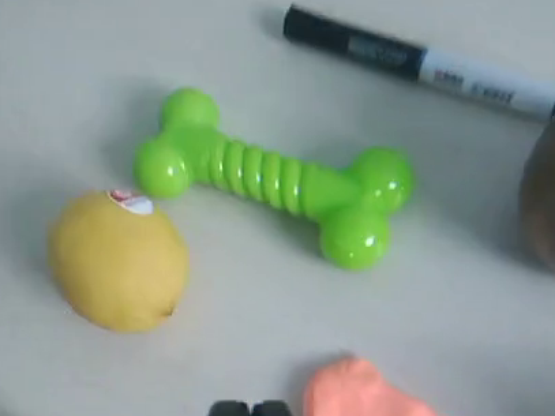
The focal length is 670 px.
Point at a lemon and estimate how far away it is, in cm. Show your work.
Position in the image: (117, 262)
Opposite edges: (66, 208), (173, 315)
Apparent size = sqrt((173 - 66)**2 + (315 - 208)**2) = 151 px
Actual size ~ 6.8 cm
Distance = focal length * actual size / apparent size = 670 * 6.8 / 151 = 30.2 cm
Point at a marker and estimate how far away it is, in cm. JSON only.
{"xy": [424, 62], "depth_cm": 32.3}
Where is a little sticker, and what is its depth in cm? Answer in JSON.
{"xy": [132, 202], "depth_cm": 30.1}
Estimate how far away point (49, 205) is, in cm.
36.1
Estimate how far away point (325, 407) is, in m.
0.293
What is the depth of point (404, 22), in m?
0.344
